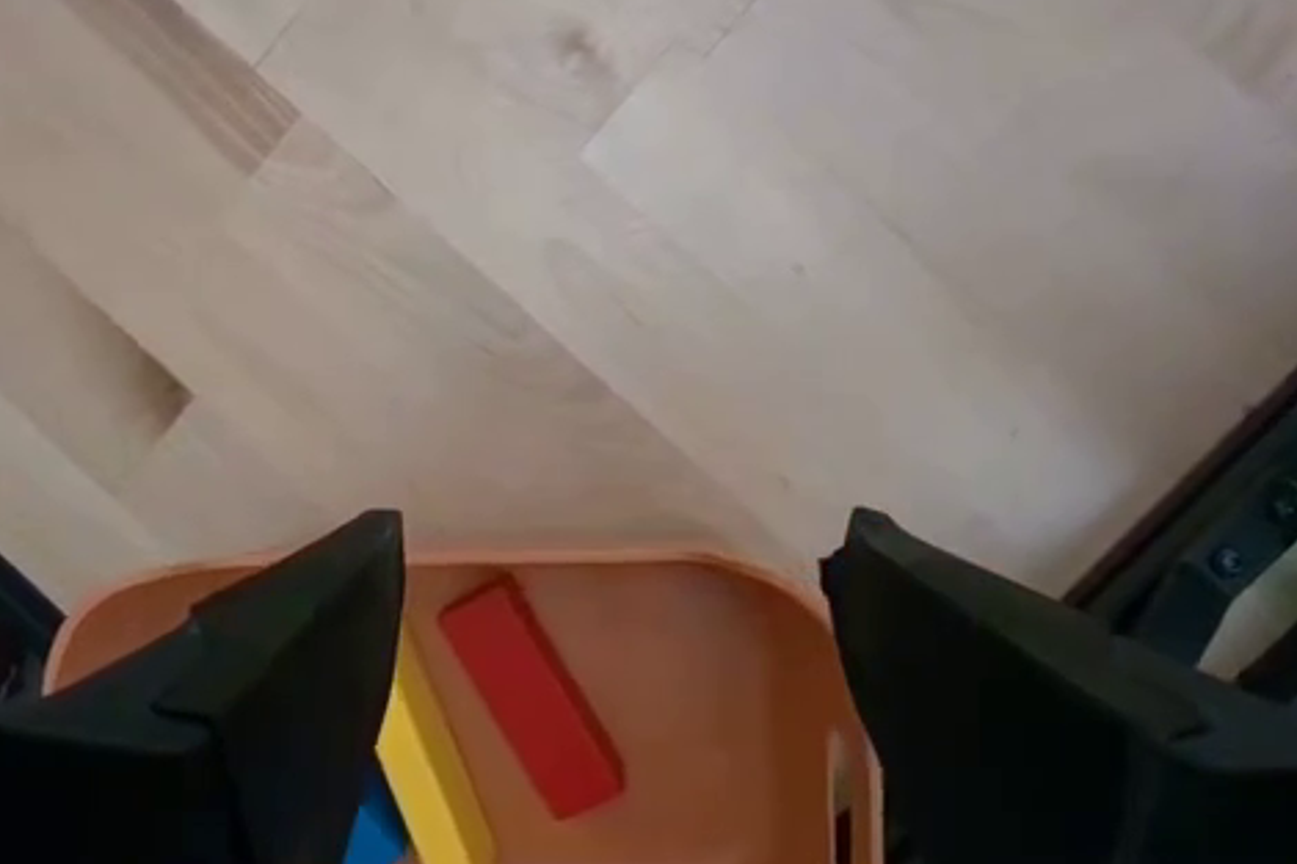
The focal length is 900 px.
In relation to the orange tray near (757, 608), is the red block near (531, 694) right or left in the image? Left
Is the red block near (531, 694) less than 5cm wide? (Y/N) Y
